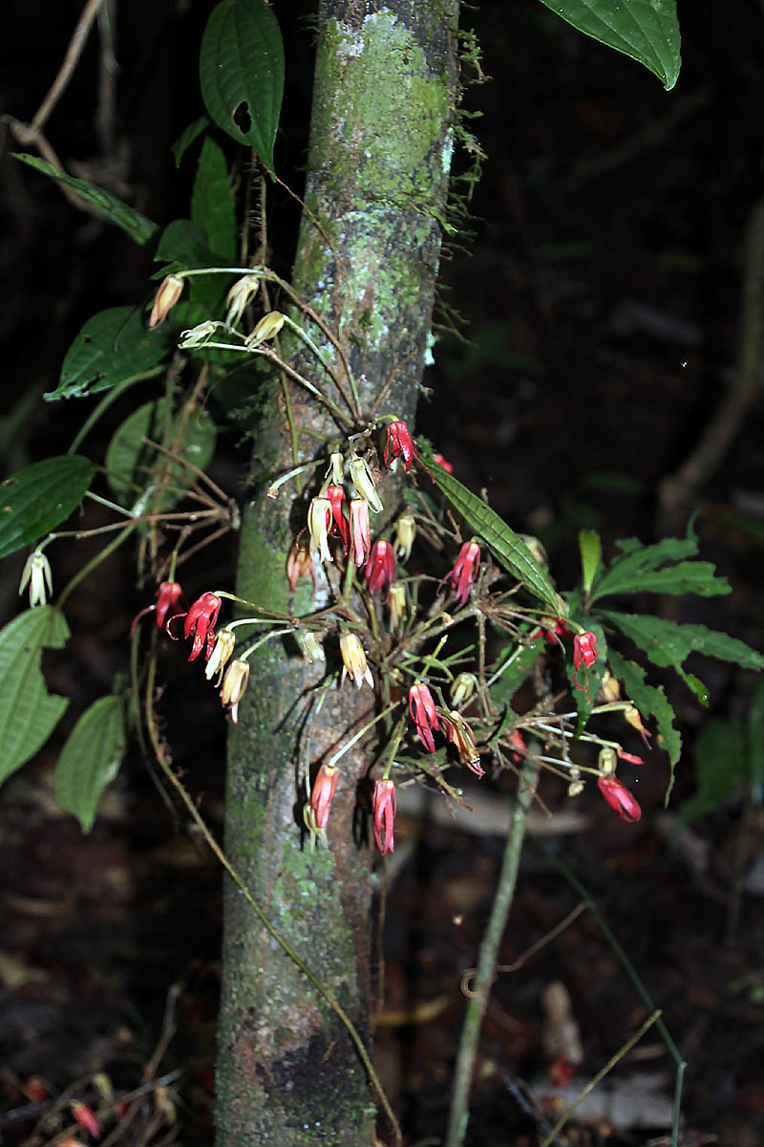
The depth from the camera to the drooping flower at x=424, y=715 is 66.1 centimetres.
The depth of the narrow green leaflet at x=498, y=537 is 64.7 centimetres.
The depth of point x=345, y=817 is 71.3 centimetres.
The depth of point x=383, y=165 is 67.3 centimetres.
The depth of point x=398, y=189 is 67.6 centimetres.
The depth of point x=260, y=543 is 70.4 centimetres.
